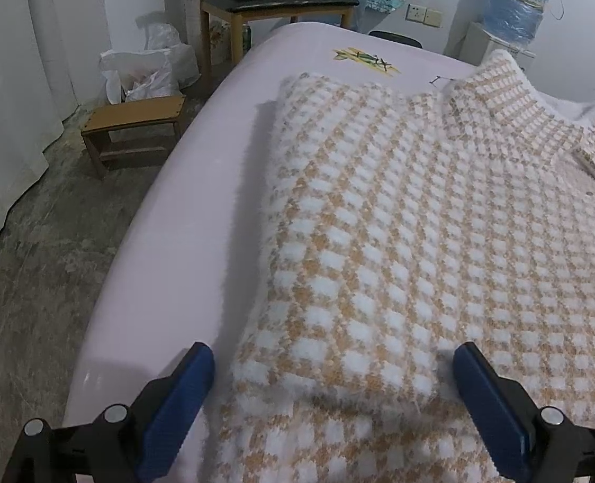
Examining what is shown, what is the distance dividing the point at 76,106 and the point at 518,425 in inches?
60.84

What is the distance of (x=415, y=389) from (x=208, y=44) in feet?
3.910

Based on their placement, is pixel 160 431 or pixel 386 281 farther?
pixel 386 281

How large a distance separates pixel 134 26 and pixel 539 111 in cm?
138.7

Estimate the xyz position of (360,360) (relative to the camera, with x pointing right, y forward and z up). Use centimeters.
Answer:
(1.9, 9.6, -3.7)

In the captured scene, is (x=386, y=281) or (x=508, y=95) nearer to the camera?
(x=386, y=281)

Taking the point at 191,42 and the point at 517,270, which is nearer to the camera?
the point at 517,270

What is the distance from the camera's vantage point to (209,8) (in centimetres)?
76.0

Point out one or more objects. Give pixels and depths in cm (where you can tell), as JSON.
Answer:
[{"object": "low wooden stool", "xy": [134, 129]}, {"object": "fuzzy tan-and-white houndstooth coat", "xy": [435, 235], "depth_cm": 13.7}]

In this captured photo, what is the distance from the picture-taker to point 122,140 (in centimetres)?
81.0

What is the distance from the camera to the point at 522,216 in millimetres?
152

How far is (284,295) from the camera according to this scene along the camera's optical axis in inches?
4.27

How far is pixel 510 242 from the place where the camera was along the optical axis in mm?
140

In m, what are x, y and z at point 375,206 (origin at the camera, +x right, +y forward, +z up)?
(0.033, 0.135, 0.015)

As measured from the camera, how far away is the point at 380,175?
147 mm

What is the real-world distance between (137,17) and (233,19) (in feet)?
2.247

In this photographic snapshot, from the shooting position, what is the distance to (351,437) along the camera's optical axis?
0.294ft

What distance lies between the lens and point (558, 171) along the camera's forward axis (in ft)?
0.629
